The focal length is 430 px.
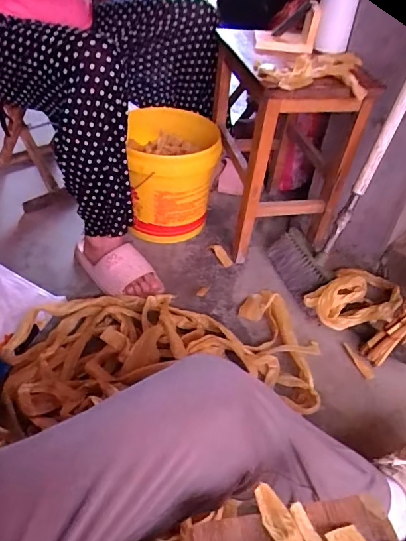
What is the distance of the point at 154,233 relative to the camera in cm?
103.5

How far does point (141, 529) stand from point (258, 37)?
2.848 feet

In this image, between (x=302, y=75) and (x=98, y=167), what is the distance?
0.39m

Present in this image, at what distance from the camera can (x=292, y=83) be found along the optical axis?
29.06 inches

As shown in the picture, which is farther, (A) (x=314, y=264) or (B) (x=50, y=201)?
(B) (x=50, y=201)

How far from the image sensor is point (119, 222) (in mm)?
846

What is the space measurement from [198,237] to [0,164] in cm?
59.6

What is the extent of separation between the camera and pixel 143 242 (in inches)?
40.81

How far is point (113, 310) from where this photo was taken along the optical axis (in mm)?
839

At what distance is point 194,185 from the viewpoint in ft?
3.16

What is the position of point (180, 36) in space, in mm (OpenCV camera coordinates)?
(-49, -506, 933)

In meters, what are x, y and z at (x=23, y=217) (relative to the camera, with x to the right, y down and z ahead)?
(-0.448, -0.132, 1.078)

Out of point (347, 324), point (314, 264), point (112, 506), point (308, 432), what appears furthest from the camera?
point (314, 264)

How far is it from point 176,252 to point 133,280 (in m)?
0.17

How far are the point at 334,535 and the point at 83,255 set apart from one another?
76.0 centimetres

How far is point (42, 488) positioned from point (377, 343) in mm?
653

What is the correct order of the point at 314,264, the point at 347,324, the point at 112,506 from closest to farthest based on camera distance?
the point at 112,506 < the point at 347,324 < the point at 314,264

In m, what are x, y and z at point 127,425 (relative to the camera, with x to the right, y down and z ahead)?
(-0.062, 0.128, 0.355)

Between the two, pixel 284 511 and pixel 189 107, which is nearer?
pixel 284 511

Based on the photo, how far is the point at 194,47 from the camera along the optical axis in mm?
966

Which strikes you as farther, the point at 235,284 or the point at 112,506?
the point at 235,284

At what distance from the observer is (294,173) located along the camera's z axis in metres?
1.22

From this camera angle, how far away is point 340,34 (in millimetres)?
1051
